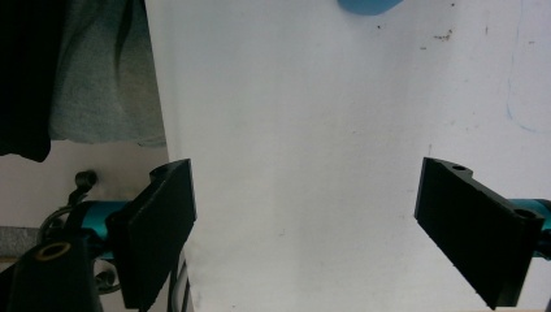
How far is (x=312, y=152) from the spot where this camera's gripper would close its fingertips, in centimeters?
14.3

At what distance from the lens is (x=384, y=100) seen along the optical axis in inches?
9.48

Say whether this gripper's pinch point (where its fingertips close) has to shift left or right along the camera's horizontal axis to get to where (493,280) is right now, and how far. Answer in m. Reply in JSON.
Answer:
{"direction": "right", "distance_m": 0.045}

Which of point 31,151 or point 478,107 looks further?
point 31,151

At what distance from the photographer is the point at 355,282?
0.287 metres

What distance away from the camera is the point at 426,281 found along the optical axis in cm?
28.7

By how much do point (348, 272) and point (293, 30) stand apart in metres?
0.234

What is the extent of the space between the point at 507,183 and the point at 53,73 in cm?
50.0

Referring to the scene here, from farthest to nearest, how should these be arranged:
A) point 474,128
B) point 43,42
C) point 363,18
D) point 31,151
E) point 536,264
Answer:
point 31,151 > point 43,42 > point 536,264 > point 474,128 > point 363,18

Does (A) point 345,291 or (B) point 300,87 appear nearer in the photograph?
(B) point 300,87

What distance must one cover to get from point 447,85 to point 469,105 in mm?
28

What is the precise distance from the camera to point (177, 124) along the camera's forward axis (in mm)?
247

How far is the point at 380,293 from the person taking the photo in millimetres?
291

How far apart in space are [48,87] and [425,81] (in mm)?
411

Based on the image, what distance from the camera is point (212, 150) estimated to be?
253mm

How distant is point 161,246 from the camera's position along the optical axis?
3.06 inches

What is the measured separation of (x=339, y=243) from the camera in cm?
27.6

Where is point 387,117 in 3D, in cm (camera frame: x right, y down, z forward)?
(9.8, -3.3, 24.4)

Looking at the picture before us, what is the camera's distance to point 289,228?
272 mm

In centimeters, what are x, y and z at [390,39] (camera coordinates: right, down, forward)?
(9.4, -9.4, 22.9)

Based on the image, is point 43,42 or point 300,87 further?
point 43,42

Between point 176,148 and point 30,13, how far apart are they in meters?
0.222

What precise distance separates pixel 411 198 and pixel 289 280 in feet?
0.474

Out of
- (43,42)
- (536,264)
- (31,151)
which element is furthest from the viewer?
(31,151)

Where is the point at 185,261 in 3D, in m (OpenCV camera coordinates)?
(-0.090, 0.107, 0.282)

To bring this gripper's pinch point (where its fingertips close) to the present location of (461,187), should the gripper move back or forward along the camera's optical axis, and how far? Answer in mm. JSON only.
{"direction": "back", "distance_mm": 32}

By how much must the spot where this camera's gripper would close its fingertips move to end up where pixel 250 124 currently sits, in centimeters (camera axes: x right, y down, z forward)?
(-3.1, -3.4, 13.5)
